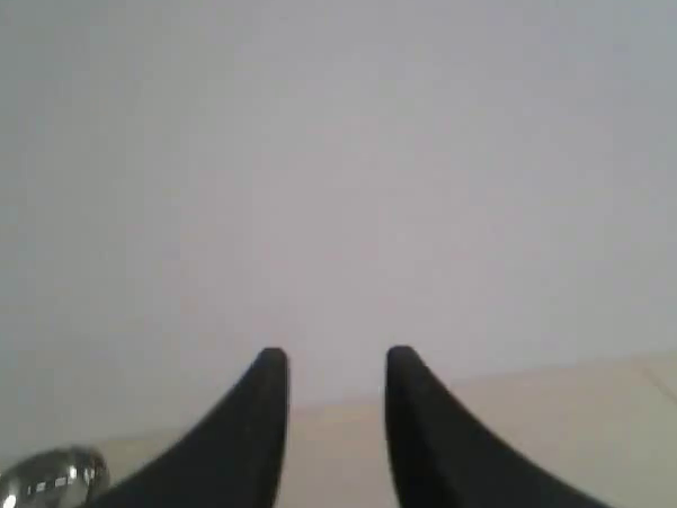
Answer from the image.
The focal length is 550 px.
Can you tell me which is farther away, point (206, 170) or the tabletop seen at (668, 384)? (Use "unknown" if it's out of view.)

Probably the tabletop seen at (668, 384).

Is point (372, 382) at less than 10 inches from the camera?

no

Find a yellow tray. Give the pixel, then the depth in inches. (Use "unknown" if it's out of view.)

unknown

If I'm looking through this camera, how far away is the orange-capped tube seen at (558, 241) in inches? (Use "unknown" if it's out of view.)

unknown

